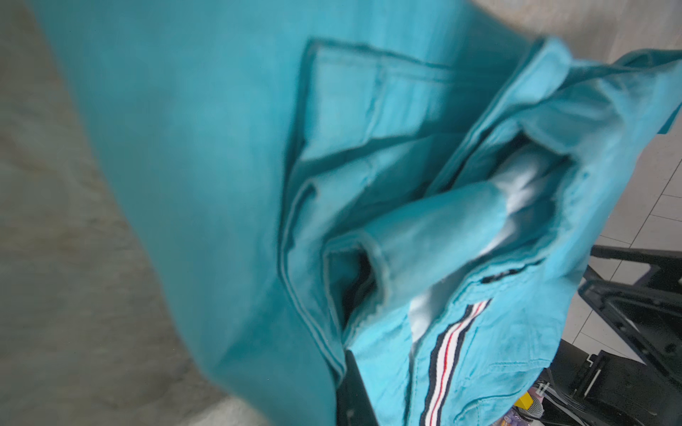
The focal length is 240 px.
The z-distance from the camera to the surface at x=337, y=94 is 0.052 meters.
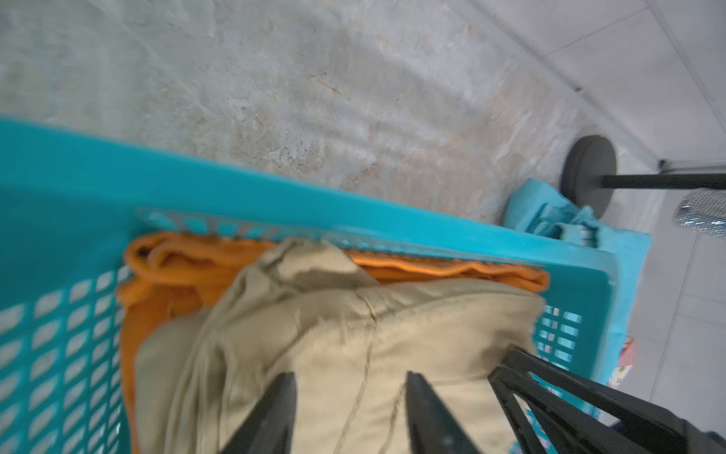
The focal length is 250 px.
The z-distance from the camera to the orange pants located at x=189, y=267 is 0.120 meters.
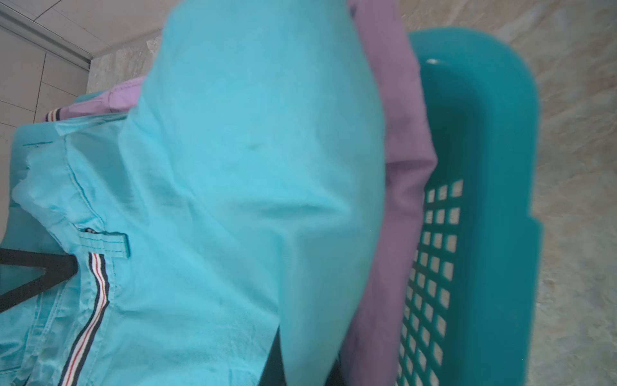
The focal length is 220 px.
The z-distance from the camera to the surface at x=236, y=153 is 0.063 meters.
